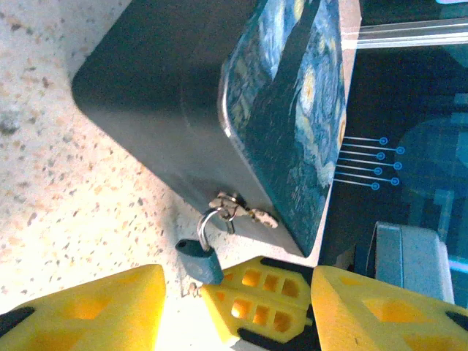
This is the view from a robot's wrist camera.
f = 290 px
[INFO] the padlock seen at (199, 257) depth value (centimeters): 15.4
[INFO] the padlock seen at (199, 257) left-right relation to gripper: left
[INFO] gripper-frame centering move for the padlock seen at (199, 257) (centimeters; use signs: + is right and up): [-2.1, -3.7]
